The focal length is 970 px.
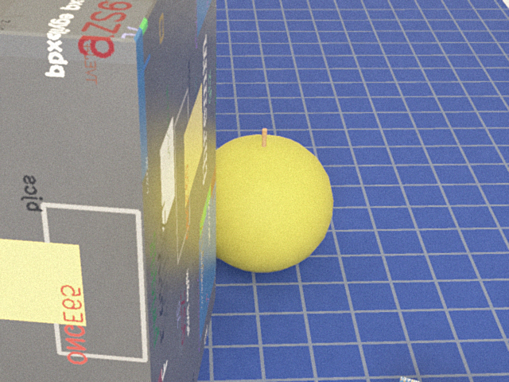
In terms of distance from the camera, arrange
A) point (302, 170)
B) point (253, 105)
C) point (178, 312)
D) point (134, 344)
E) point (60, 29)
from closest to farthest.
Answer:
point (60, 29) < point (134, 344) < point (178, 312) < point (302, 170) < point (253, 105)

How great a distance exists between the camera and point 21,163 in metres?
0.295

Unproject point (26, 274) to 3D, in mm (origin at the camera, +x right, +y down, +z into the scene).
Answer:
(-75, 27, 317)

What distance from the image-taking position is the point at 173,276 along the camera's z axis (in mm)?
372

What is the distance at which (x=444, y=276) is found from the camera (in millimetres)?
551

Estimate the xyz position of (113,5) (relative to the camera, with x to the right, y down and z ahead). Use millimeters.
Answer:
(-42, -56, 291)

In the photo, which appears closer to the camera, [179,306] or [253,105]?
[179,306]

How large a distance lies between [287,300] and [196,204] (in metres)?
0.128

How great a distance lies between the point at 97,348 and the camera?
0.331 m

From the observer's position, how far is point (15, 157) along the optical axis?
0.294 metres

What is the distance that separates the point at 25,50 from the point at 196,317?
0.205 m

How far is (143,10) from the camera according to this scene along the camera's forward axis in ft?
0.943

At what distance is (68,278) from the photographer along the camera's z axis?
0.317 m

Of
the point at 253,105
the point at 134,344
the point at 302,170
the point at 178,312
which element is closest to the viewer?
the point at 134,344

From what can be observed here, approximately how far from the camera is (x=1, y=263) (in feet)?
1.037

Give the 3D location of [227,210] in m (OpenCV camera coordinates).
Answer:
(-0.014, 0.010, 0.509)

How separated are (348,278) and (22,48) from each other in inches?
12.24

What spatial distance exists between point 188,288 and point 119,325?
94 mm

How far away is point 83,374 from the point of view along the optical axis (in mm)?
338

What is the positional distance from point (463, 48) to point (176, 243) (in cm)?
51.6

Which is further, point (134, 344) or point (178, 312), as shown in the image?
point (178, 312)

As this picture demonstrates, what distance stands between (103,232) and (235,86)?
1.502 ft
